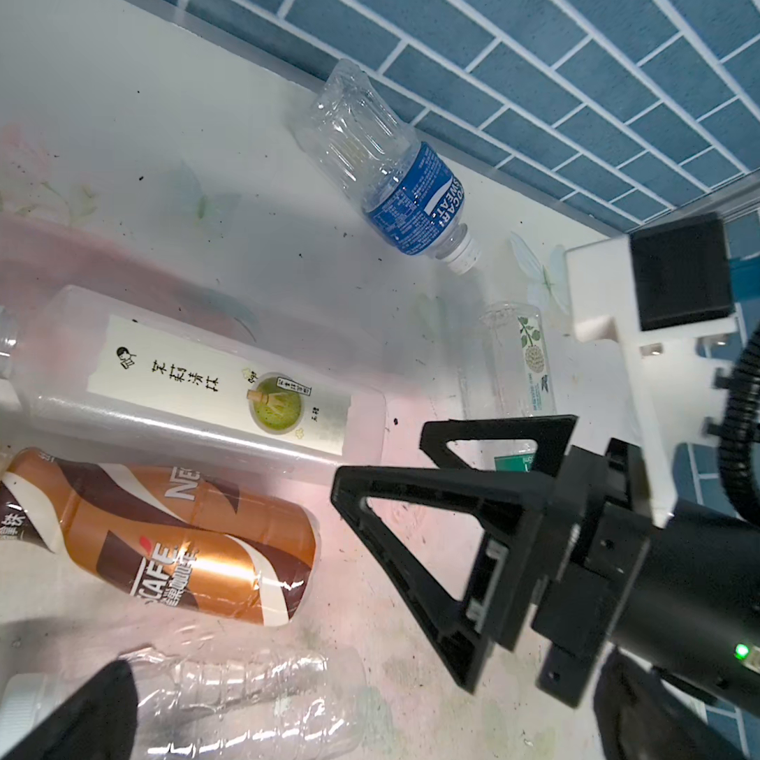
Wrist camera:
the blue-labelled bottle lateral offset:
right by 2.3 cm
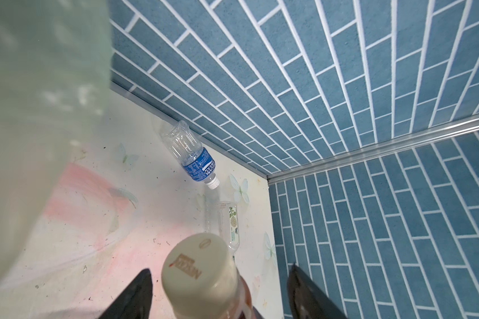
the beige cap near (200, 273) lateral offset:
left by 0.8 cm
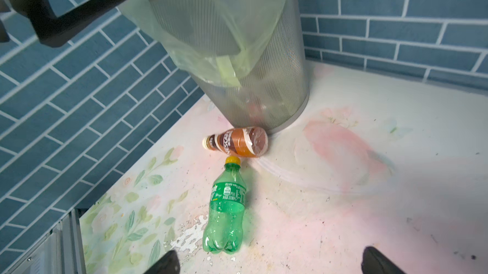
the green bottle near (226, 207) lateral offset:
left by 6.5 cm
